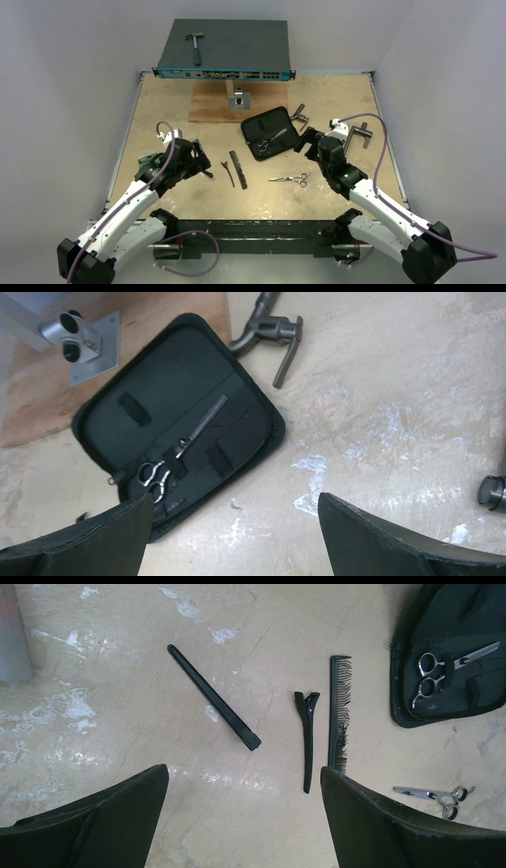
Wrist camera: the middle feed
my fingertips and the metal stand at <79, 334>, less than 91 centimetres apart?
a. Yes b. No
a.
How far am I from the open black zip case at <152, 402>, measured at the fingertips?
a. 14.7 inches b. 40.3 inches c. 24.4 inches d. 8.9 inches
d.
